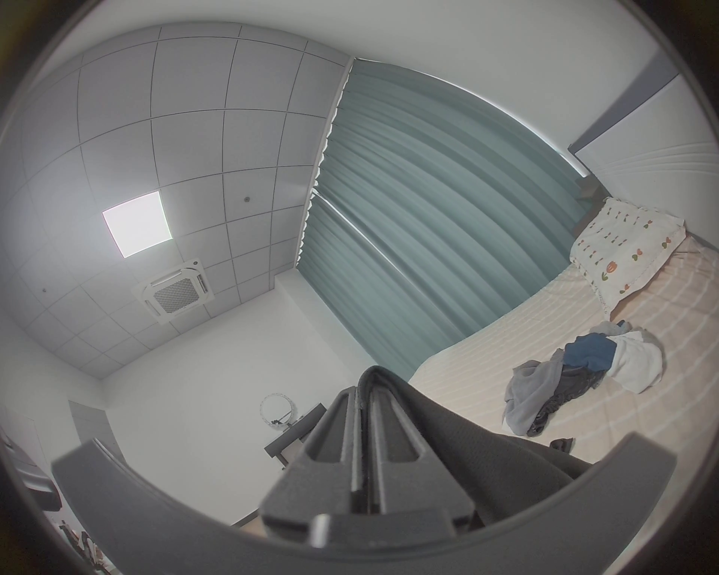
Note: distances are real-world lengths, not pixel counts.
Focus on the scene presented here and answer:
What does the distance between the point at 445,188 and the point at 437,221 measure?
11.15 inches

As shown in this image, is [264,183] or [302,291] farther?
[302,291]

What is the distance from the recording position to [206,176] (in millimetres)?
1356

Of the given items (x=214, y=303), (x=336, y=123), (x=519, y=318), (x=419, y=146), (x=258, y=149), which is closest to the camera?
(x=519, y=318)

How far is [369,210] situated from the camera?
79.40 inches

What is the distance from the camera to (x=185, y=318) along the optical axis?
236.9 centimetres

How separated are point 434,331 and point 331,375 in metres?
1.891

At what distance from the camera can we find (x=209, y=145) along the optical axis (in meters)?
1.158

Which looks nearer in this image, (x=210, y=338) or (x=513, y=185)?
(x=513, y=185)

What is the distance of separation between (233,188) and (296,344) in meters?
2.513

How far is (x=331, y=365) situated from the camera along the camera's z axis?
10.303 feet

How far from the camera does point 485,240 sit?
136.5 centimetres

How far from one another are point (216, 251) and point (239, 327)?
1.492 metres

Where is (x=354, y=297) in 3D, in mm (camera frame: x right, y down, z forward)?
(-63, 137, 2803)

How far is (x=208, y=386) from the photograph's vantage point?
2.293 metres

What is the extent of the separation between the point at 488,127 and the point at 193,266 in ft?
10.640

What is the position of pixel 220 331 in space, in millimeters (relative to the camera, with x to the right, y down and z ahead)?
(-2352, 737, 2819)

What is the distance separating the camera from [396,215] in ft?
5.976

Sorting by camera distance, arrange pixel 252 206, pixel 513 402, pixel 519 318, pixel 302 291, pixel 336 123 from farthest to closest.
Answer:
1. pixel 302 291
2. pixel 252 206
3. pixel 336 123
4. pixel 519 318
5. pixel 513 402

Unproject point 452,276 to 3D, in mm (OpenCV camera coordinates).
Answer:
(869, -106, 1685)

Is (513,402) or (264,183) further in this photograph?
(264,183)

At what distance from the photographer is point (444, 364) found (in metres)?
1.403

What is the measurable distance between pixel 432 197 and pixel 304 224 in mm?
2032
